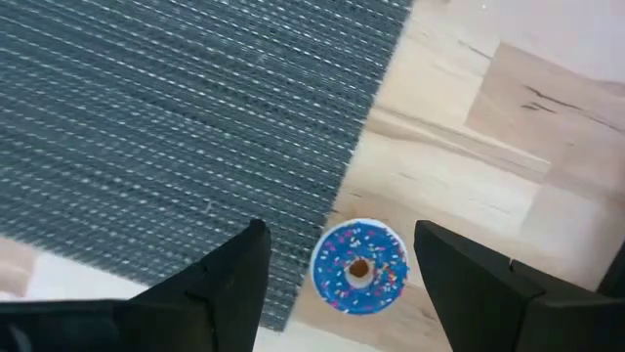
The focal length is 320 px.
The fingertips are 57mm off the table.
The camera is 162mm above the table.
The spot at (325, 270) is 18mm above the table.
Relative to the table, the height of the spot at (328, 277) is 18mm.
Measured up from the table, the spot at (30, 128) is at 0mm.
